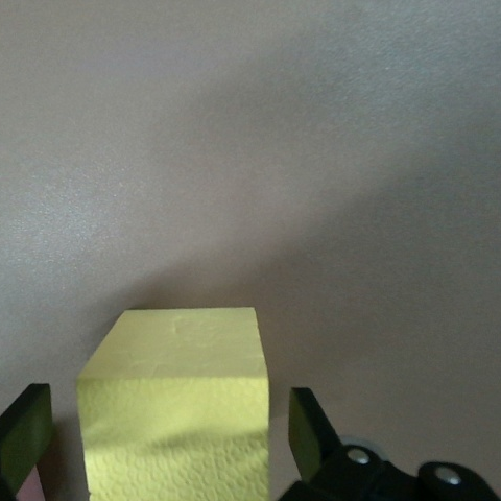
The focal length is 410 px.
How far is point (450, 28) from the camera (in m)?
0.156
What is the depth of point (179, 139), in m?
0.171
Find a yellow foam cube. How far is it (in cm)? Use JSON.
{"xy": [173, 394], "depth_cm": 12.5}
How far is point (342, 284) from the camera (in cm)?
18.0
